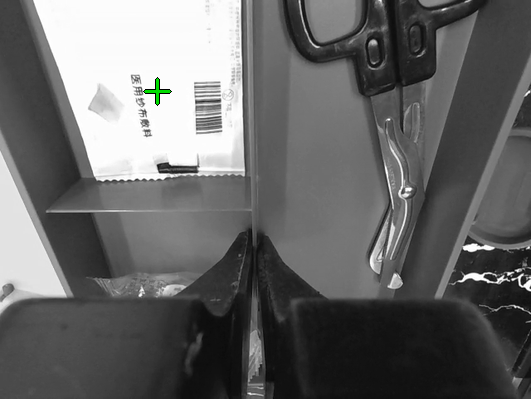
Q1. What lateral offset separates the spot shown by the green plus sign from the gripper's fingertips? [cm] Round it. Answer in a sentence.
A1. The horizontal offset in the image from the tool tip to the spot shown by the green plus sign is 3 centimeters to the left.

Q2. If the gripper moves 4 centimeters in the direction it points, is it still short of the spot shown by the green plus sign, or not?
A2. nope

